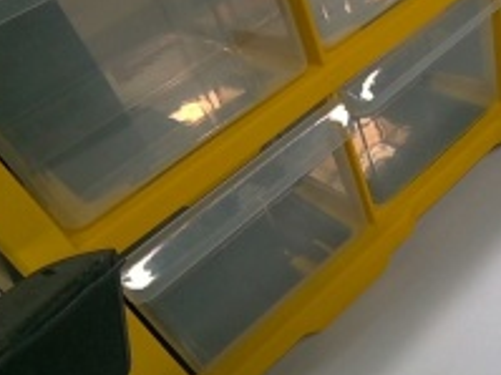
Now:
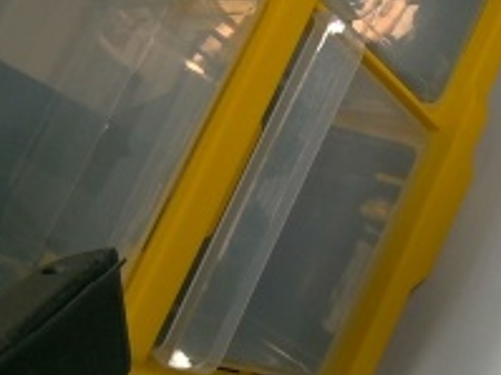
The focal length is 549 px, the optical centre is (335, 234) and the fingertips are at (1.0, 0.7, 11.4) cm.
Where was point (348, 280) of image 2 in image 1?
[255, 310]
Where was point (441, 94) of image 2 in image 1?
[386, 201]
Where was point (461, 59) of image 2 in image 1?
[409, 185]
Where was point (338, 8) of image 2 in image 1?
[348, 102]
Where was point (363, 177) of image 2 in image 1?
[304, 236]
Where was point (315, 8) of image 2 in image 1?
[331, 94]
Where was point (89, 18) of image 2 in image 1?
[153, 34]
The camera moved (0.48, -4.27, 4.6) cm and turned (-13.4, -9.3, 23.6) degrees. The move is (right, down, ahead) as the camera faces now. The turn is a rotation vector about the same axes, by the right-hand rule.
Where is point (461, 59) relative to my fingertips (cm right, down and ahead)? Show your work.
Same point in image 1: (409, 185)
Lens distortion: small
Without the rotation = (409, 185) rotated by (13.4, 9.3, -23.6) degrees = (451, 2)
Parallax in y = 2 − 59 = -57 px
Pixels from centre = 2 − 234 = -232 px
Depth = (focal length × move down − pixels from centre × move ahead) ÷ parallax = (549 × (-4.27) − (-232) × 4.6) ÷ (-57) = (-2344.23 − (-1067.2)) ÷ (-57) = -1277.03 ÷ (-57) = 22.4 cm
Right of the camera = (x − centre x) × depth ÷ focal length = (461 − 335) × 22.4 ÷ 549 = 5.1 cm
Down from the camera = (y − centre y) × depth ÷ focal length = (59 − 234) × 22.4 ÷ 549 = -7.1 cm
From the fingertips = (right, down, depth) − fingertips = (5.1, -7.1, 22.4) − (1.0, 0.7, 11.4) = (4.1, -7.8, 11.0) cm
Is that point where the fingertips would close? no
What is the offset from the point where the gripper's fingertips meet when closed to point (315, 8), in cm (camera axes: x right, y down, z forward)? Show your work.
Same point in image 1: (331, 94)
Lens distortion: small
Without the rotation = (331, 94) rotated by (13.4, 9.3, -23.6) degrees = (333, -55)
Parallax in y = -55 − 8 = -63 px
Pixels from centre = -55 − 234 = -289 px
Depth = (focal length × move down − pixels from centre × move ahead) ÷ parallax = (549 × (-4.27) − (-289) × 4.6) ÷ (-63) = (-2344.23 − (-1329.4)) ÷ (-63) = -1014.83 ÷ (-63) = 16.1 cm
Right of the camera = (x − centre x) × depth ÷ focal length = (315 − 335) × 16.1 ÷ 549 = -0.6 cm
Down from the camera = (y − centre y) × depth ÷ focal length = (8 − 234) × 16.1 ÷ 549 = -6.6 cm
From the fingertips = (right, down, depth) − fingertips = (-0.6, -6.6, 16.1) − (1.0, 0.7, 11.4) = (-1.6, -7.3, 4.7) cm
Is that point where the fingertips would close? no
